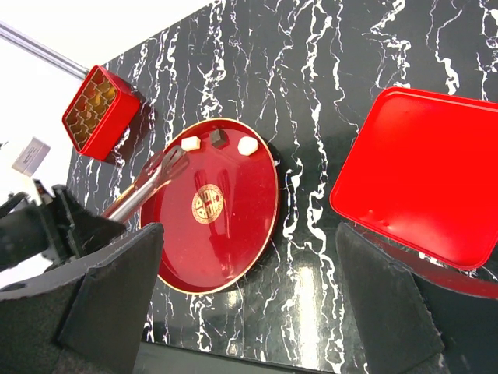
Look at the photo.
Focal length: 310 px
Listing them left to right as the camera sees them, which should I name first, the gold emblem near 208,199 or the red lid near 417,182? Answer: the gold emblem
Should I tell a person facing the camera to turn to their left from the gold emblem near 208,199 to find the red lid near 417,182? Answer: yes
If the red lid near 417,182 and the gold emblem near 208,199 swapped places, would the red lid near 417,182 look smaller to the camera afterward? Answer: yes
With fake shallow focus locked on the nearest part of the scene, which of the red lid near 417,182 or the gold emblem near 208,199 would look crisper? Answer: the red lid
